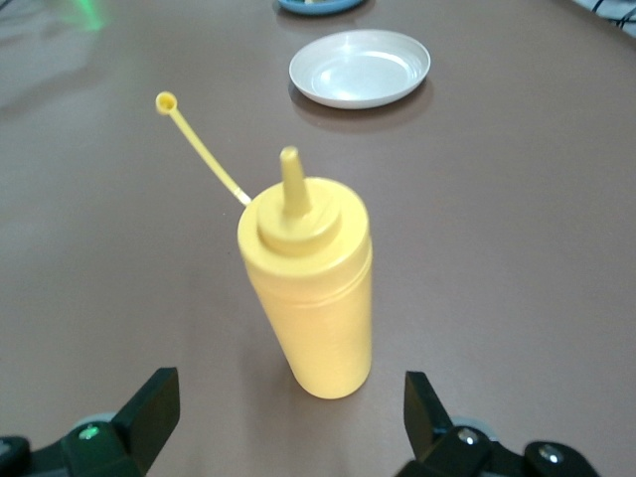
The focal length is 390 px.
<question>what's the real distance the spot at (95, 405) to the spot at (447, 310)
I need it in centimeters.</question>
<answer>Just about 28.9 cm.</answer>
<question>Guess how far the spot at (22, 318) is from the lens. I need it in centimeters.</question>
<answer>The spot at (22, 318) sits about 35.6 cm away.</answer>
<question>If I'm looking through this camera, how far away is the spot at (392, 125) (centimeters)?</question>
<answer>Depth: 47.9 cm.</answer>
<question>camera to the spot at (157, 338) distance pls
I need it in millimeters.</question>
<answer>The camera is 328 mm from the spot at (157, 338).</answer>
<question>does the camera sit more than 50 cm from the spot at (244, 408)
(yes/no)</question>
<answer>no</answer>
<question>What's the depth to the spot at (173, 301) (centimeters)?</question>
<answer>35.0 cm or so.</answer>
